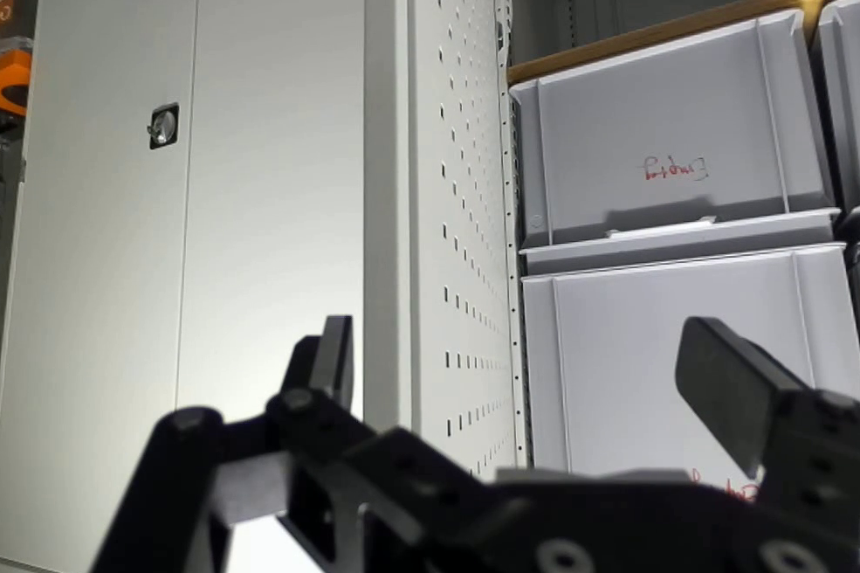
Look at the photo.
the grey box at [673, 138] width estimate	25 centimeters
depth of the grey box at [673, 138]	82 centimeters
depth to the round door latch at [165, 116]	132 centimeters
